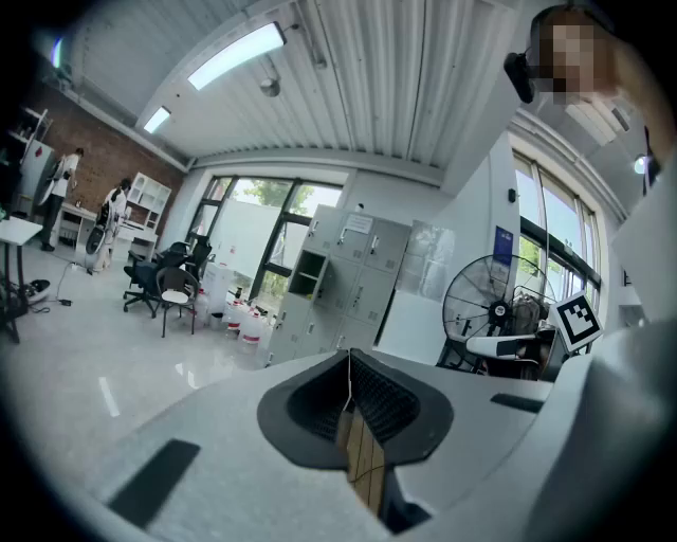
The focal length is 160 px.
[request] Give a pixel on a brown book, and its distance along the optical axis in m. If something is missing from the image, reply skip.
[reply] skip
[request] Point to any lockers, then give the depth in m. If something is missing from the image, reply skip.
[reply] (354,285), 1.3 meters
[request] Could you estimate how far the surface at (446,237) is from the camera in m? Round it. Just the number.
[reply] 1.3
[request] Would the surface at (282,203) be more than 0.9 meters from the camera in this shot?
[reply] yes
